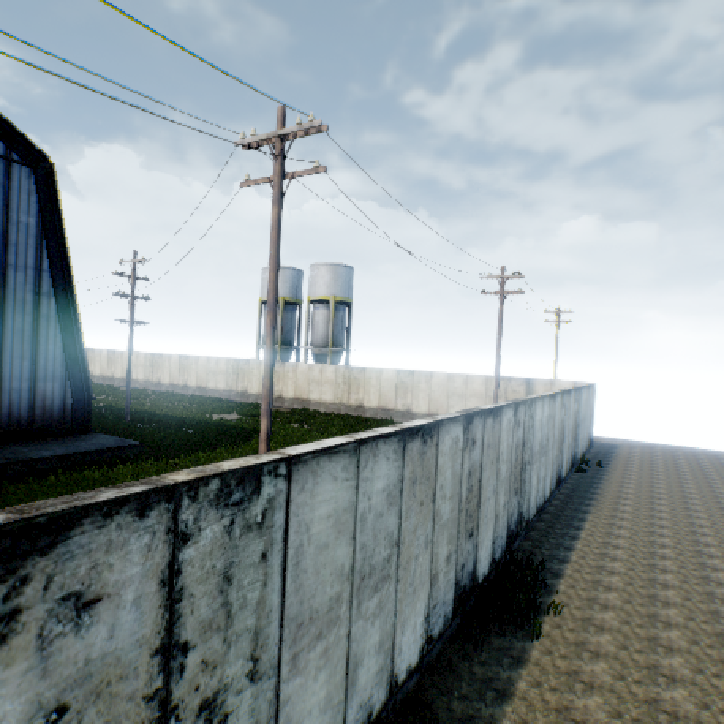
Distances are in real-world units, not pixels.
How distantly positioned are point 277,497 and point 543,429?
1266cm

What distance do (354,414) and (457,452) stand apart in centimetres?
2895

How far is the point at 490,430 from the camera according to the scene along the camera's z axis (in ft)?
33.0

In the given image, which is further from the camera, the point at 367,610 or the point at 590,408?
the point at 590,408

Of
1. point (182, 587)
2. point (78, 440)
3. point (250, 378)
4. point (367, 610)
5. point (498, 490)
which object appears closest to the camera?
point (182, 587)

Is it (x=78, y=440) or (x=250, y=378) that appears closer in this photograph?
(x=78, y=440)

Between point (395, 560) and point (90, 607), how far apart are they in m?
4.28

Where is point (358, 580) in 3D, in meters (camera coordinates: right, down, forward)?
(-0.07, 2.34, 5.44)

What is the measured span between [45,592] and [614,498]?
66.4 feet

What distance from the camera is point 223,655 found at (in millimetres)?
3606

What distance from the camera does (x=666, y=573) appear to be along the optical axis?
12600 millimetres

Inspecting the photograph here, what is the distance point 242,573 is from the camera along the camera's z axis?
148 inches

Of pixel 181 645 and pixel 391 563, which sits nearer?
pixel 181 645

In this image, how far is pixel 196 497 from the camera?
328 centimetres

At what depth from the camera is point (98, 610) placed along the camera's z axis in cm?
267

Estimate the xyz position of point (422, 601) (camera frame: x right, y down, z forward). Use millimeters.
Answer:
(810, 3361, 7238)

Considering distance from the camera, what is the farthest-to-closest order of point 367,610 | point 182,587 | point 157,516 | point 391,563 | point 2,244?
point 2,244
point 391,563
point 367,610
point 182,587
point 157,516

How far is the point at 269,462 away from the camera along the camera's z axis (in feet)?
13.0

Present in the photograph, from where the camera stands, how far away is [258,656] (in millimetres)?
3975

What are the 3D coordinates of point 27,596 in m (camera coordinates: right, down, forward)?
(-1.64, 1.15, 2.31)

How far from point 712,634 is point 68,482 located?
16098mm

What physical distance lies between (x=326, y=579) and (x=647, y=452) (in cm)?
3048

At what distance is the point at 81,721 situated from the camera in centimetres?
261
